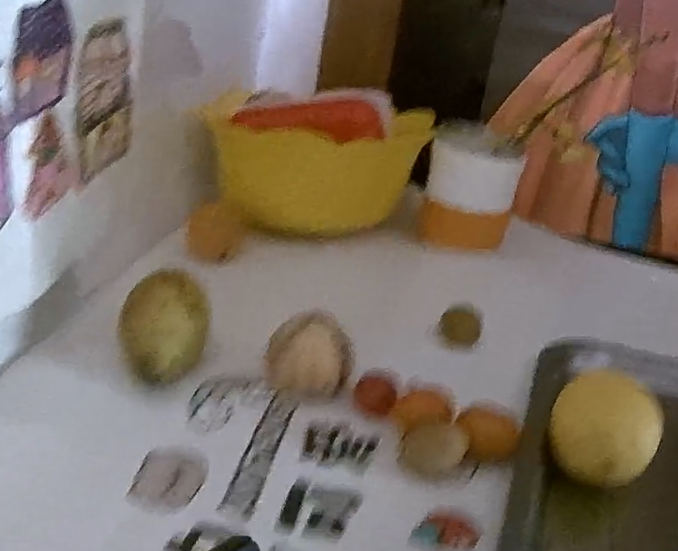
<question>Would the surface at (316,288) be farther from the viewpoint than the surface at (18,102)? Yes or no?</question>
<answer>yes</answer>
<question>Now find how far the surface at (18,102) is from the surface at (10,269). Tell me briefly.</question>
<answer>Around 8.8 centimetres, point to point.</answer>
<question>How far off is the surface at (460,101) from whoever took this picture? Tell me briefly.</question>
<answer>87.7 centimetres from the camera.</answer>
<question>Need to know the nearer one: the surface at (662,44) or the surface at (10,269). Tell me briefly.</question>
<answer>The surface at (10,269) is closer.</answer>
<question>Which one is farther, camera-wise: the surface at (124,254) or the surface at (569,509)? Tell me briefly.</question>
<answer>The surface at (124,254) is further away.</answer>
